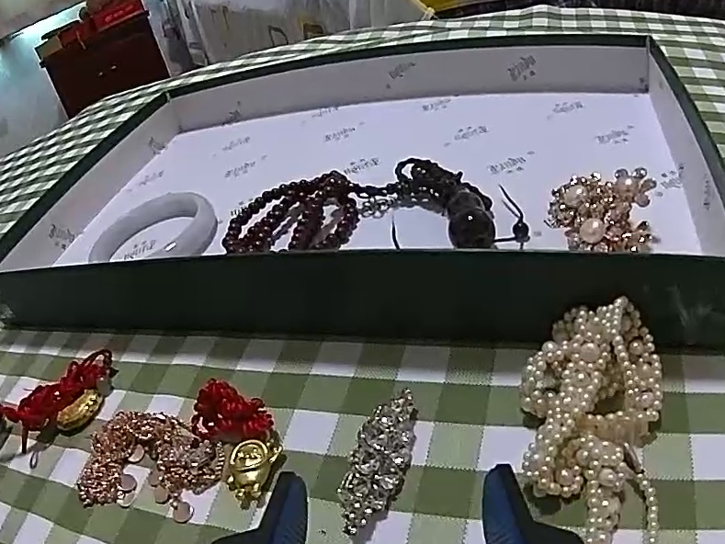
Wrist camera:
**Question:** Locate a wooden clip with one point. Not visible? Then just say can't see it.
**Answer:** can't see it

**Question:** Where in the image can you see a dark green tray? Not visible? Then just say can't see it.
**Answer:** (370, 301)

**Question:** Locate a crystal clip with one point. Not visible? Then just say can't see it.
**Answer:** (375, 468)

